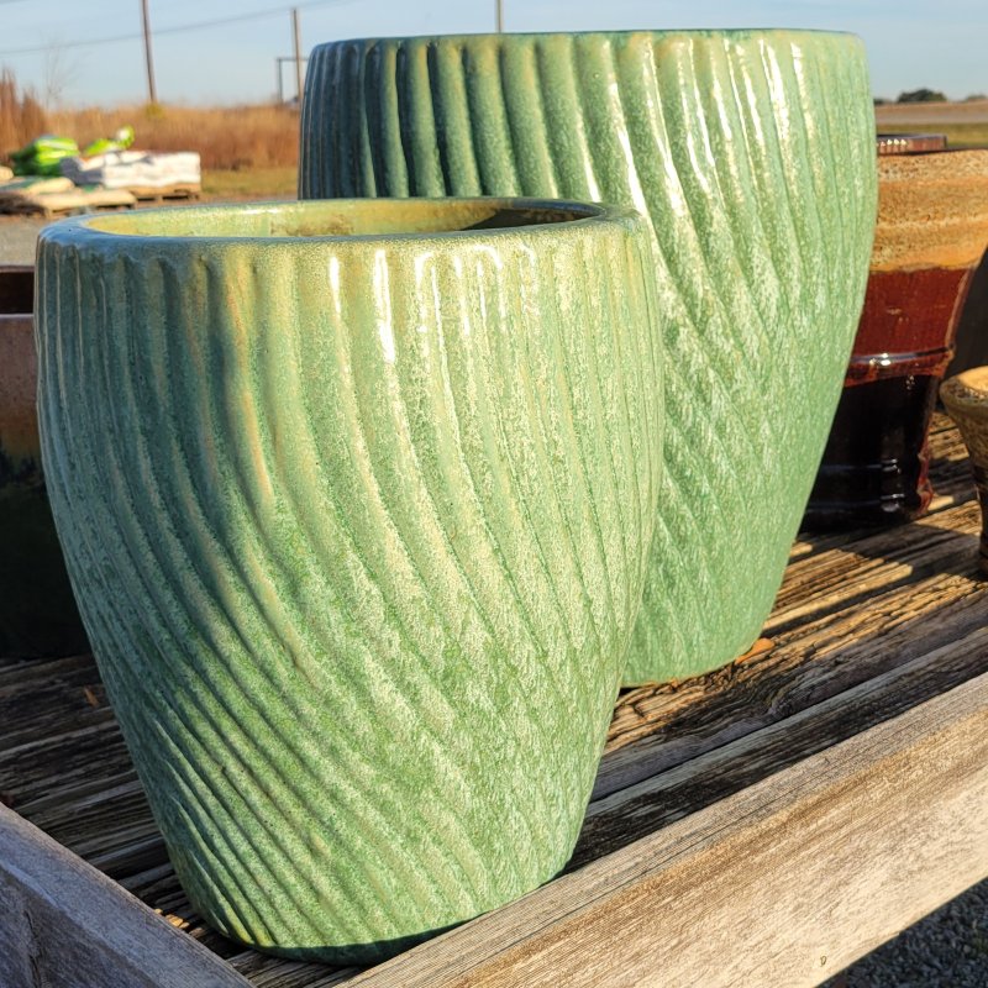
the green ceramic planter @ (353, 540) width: 44.2 cm.
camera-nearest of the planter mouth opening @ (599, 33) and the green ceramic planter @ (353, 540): The green ceramic planter.
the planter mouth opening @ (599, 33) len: 49.6 cm.
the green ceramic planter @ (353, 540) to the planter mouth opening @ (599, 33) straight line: 60.1 cm.
